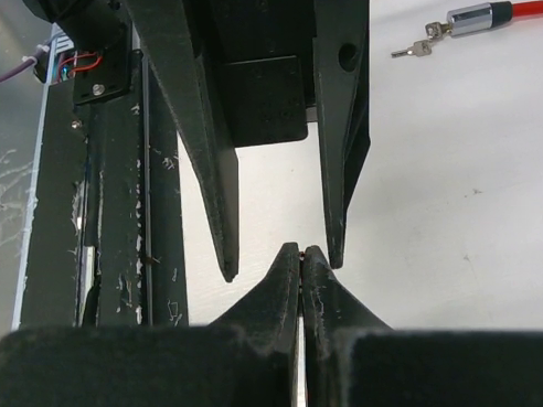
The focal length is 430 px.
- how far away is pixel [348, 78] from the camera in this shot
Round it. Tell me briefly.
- By my estimate, pixel [348, 78] is 0.16 metres from the camera.
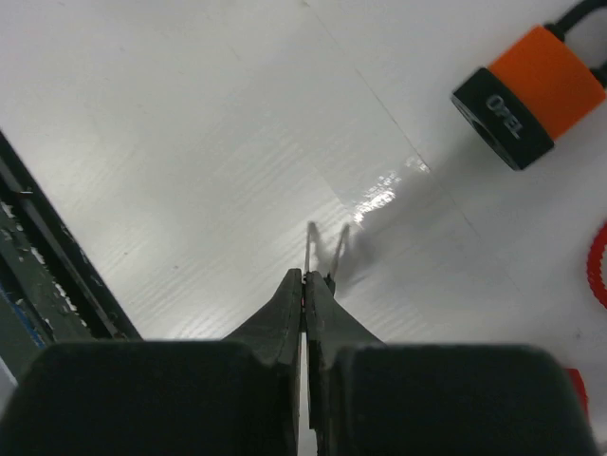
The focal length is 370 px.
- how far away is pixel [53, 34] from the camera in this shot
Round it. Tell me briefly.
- By my estimate, pixel [53, 34] is 0.25 metres from the camera.
